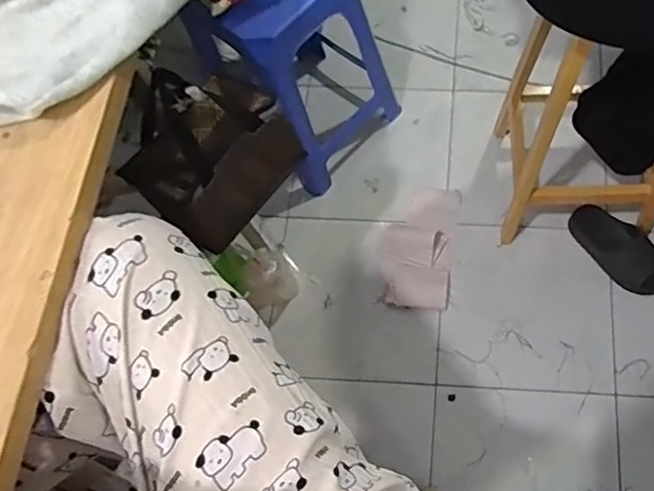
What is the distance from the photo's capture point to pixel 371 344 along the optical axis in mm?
1262

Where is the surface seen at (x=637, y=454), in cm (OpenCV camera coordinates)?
(65.2, 44.2, 100.9)

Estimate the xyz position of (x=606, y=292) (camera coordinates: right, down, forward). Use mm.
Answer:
(645, 108, 1146)

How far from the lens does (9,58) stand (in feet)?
2.142

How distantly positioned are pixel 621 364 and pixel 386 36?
1085mm

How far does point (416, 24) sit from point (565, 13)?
94.8 centimetres

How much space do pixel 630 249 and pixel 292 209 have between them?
83.0 centimetres

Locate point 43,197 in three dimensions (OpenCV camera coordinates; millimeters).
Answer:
(-257, -41, 587)

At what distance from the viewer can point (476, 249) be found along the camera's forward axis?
4.191 ft

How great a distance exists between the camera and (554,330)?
1.162 metres

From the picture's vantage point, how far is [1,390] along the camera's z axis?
51.5cm

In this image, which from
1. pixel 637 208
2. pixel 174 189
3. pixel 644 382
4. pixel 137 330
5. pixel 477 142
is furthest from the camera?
pixel 477 142

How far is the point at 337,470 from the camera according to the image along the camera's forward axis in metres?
0.480

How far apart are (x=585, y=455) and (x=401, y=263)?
599 mm

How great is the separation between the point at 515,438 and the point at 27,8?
1.056 metres

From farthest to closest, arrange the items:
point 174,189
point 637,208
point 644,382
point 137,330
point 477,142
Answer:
1. point 477,142
2. point 637,208
3. point 644,382
4. point 174,189
5. point 137,330

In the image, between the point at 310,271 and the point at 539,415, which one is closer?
the point at 539,415

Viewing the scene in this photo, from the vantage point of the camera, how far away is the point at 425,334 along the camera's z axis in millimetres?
1234

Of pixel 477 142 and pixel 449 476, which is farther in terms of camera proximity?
pixel 477 142

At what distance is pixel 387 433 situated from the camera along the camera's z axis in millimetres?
1156

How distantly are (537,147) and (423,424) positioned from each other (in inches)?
24.69

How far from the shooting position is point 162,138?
84.9 centimetres

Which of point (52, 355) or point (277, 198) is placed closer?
point (52, 355)
